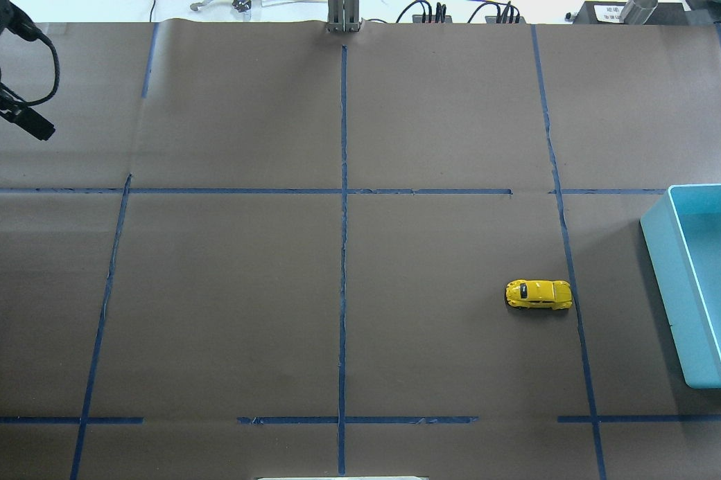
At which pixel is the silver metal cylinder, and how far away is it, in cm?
(633, 12), 107.6 cm
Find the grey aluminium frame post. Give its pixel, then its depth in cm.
(343, 16), 99.1 cm
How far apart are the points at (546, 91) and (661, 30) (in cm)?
31.1
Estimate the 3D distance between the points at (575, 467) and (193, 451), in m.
0.58
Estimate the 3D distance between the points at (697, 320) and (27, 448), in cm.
104.1
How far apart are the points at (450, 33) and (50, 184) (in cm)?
84.9
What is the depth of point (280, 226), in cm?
86.9
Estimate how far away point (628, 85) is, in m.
0.98
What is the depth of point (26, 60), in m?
0.99
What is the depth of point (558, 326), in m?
0.81
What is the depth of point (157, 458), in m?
0.73
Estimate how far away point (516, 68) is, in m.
1.00
